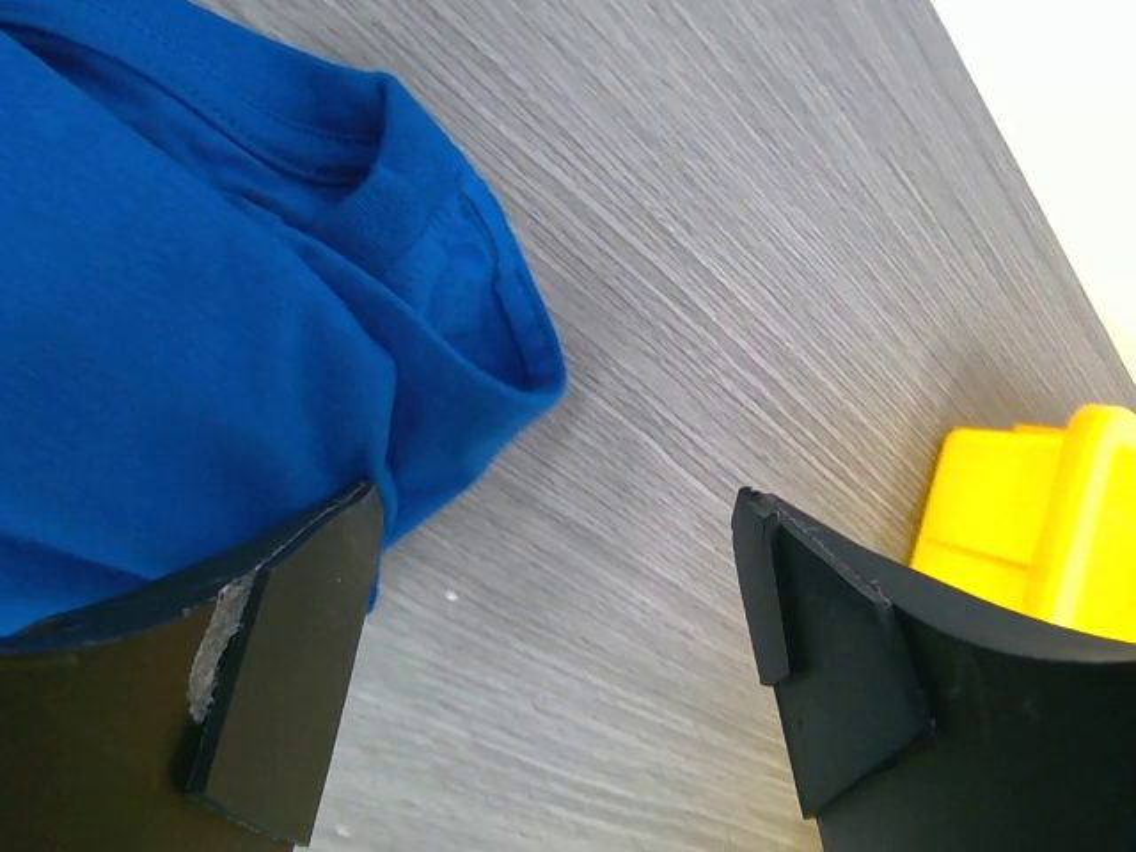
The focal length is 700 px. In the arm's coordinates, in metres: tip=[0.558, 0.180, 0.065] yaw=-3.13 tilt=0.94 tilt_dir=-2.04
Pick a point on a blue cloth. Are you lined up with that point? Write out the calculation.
Blue cloth: pixel (270, 302)
Where the gripper would land if lowered vertically: (480, 483)
Error right in the image ≈ -0.056 m
Error up in the image ≈ 0.042 m
Image right, in the arm's axes = (cos(yaw), sin(yaw)) = (cos(-3.13), sin(-3.13)) = (-1.000, -0.012)
Image up, in the arm's axes = (-sin(yaw), cos(yaw)) = (0.012, -1.000)
Move = error right * image right + error up * image up = -0.056 * (-1.000, -0.012) + 0.042 * (0.012, -1.000) = (0.057, -0.041) m
Target = tip + move = (0.558, 0.180) + (0.057, -0.041) = (0.615, 0.139) m
Distance to move = sqrt(0.057^2 + (-0.041)^2) = 0.070 m
Lined up (within 0.02 m)? 0.070 >= 0.02, so no
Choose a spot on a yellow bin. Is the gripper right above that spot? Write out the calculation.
Yellow bin: pixel (1026, 531)
Where the gripper would land if lowered vertically: (480, 483)
Error right in the image ≈ 0.189 m
Error up in the image ≈ -0.026 m
Image right, in the arm's axes = (cos(yaw), sin(yaw)) = (cos(-3.13), sin(-3.13)) = (-1.000, -0.012)
Image up, in the arm's axes = (-sin(yaw), cos(yaw)) = (0.012, -1.000)
Move = error right * image right + error up * image up = 0.189 * (-1.000, -0.012) + (-0.026) * (0.012, -1.000) = (-0.189, 0.024) m
Target = tip + move = (0.558, 0.180) + (-0.189, 0.024) = (0.369, 0.204) m
Distance to move = sqrt((-0.189)^2 + 0.024^2) = 0.191 m
Lined up (within 0.02 m)? 0.191 >= 0.02, so no
